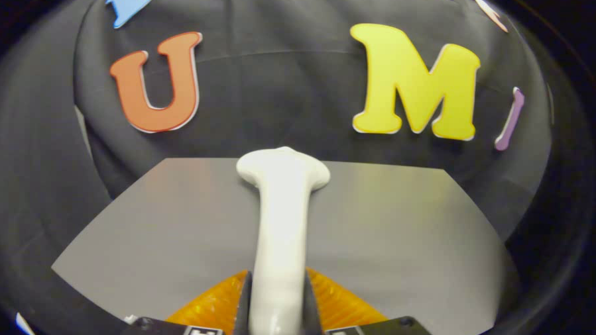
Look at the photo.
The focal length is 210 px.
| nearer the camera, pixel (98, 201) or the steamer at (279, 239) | The steamer at (279, 239) |
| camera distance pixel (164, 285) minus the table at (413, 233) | -7.1 centimetres |
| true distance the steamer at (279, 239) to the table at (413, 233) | 13.5 centimetres |
